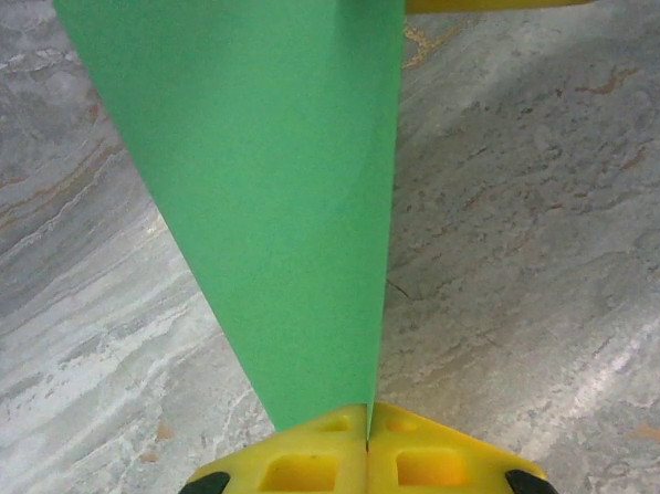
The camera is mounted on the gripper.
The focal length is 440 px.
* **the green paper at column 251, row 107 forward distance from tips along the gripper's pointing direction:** 2.3 in
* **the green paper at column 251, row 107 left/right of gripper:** Left
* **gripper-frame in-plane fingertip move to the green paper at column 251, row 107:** Left 1.3 in, then up 2.3 in
